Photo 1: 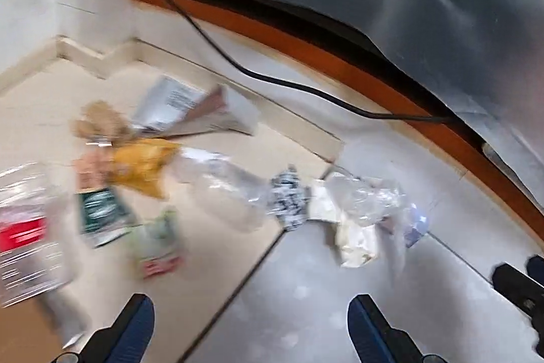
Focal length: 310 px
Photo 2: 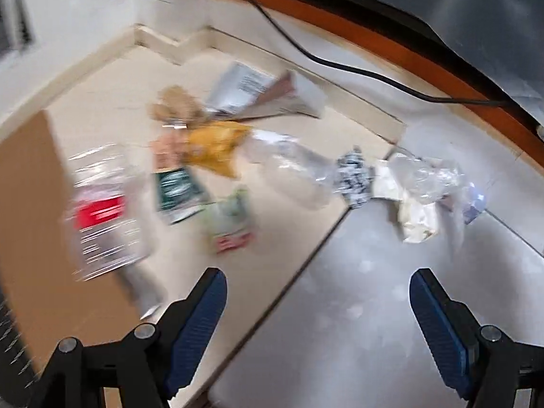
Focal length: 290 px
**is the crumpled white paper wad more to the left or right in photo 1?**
Right.

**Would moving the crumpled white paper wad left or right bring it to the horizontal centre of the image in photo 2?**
Left.

